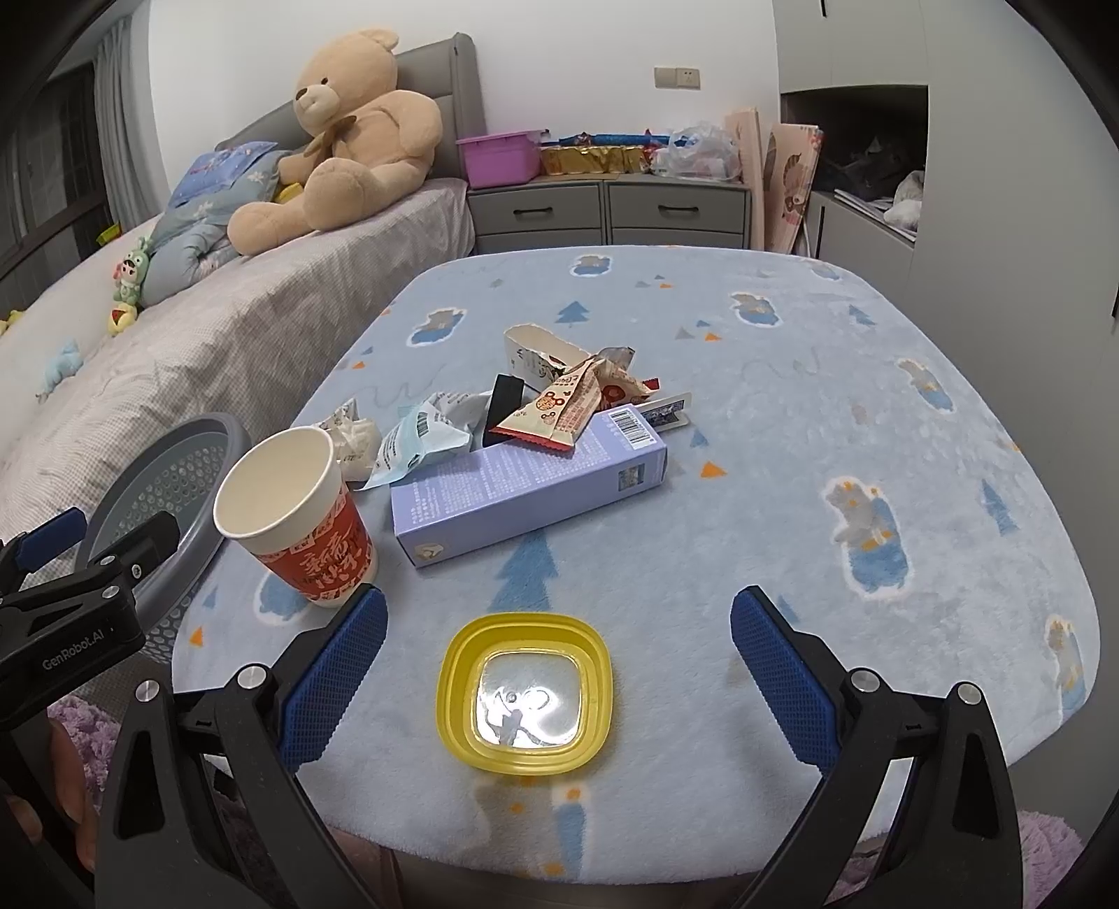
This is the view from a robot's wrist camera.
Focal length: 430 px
Q1. Pulling a string tight with the yellow lid as the anchor and the red paper cup as the far end, which way does it stretch in the image, right or left?
a. left
b. right
A1. a

Q2. For someone standing in front of the camera and facing it, is the red paper cup to their right or left?
a. left
b. right
A2. b

Q3. If you slide a sheet of paper down over the printed photo from its top edge, which of the red paper cup or the yellow lid gets hidden first?
a. the yellow lid
b. the red paper cup
A3. b

Q4. If the photo were read like a map with north at the top, which of the red paper cup or the yellow lid would be further south?
a. the yellow lid
b. the red paper cup
A4. a

